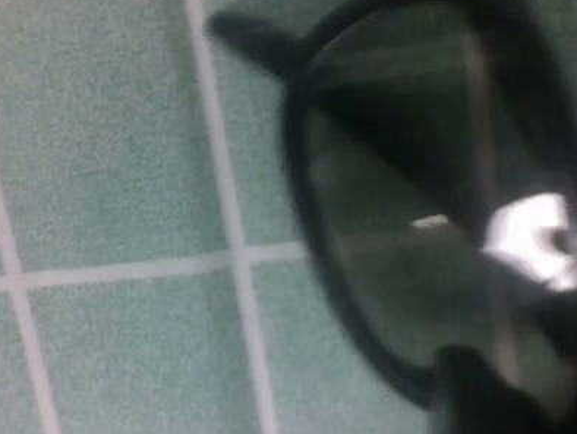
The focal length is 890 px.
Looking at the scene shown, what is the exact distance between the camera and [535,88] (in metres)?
0.129

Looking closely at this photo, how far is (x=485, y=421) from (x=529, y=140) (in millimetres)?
54

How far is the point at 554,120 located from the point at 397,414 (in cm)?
5.3

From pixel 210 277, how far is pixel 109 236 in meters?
0.019

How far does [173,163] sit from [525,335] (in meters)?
0.061

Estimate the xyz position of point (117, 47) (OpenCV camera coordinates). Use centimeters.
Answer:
(-2.7, -2.7, 14.1)

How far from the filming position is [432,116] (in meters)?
0.134

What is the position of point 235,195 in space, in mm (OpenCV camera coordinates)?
(-9, -3, 142)

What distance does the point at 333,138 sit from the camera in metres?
0.139

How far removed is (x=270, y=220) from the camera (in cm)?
14.1

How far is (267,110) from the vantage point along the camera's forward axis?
0.141 meters

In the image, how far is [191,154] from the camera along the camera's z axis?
0.141 metres

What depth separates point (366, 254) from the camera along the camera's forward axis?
5.54 inches

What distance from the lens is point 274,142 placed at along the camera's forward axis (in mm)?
141

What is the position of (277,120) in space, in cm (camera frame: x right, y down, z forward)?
(-0.2, -1.5, 14.1)

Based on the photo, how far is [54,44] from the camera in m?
0.143

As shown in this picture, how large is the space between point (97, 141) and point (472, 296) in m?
0.065
